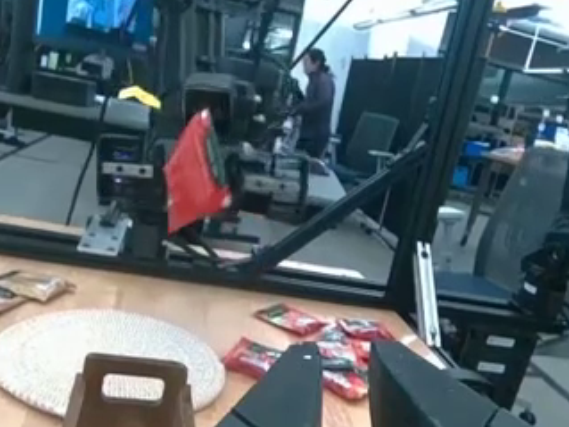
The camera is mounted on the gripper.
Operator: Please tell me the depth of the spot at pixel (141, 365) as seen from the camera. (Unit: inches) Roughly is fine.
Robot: About 15 inches.
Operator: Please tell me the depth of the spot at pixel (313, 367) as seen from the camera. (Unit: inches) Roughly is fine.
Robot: About 4 inches.
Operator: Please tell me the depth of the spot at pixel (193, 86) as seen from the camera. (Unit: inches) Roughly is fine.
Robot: About 20 inches.
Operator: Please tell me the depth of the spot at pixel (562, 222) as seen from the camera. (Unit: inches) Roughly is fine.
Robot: About 35 inches.
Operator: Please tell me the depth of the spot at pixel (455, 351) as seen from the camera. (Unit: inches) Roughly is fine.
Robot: About 33 inches.
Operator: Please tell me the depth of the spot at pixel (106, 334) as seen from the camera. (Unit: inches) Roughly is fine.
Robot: About 21 inches.
